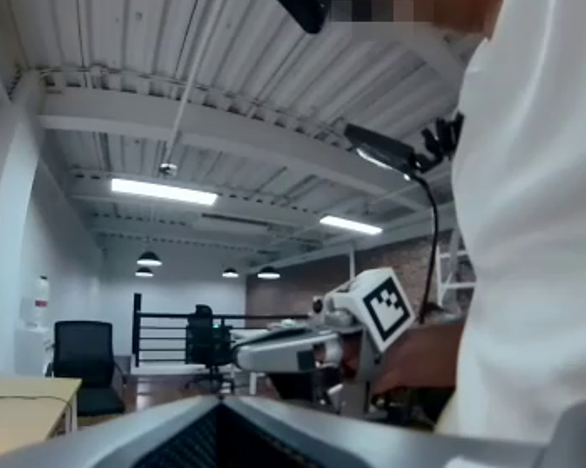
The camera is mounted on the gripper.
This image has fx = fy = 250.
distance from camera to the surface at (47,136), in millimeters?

1686 millimeters.

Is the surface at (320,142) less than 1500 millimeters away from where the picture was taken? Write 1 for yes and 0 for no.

0

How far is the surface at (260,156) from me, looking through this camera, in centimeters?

235.1 centimeters.

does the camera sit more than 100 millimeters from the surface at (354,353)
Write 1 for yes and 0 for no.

1

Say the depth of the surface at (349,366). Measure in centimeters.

25.9 centimeters.

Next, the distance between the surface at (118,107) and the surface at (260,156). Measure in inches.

50.9 inches.

